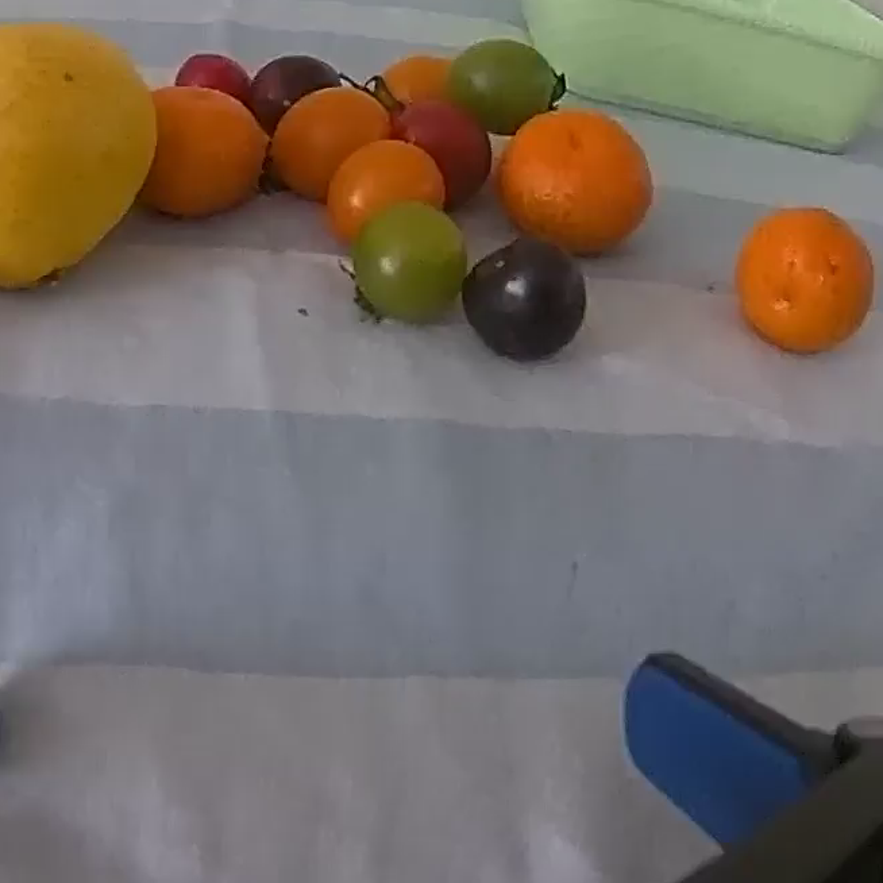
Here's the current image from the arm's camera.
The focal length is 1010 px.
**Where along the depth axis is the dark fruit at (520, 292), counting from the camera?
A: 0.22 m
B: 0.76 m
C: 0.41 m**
A

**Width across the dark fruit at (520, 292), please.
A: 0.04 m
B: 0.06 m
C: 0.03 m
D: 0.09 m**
C

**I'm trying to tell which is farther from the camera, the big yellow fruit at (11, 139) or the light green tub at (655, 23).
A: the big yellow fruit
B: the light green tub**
B

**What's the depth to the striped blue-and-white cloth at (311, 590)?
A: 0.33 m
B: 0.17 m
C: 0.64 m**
B

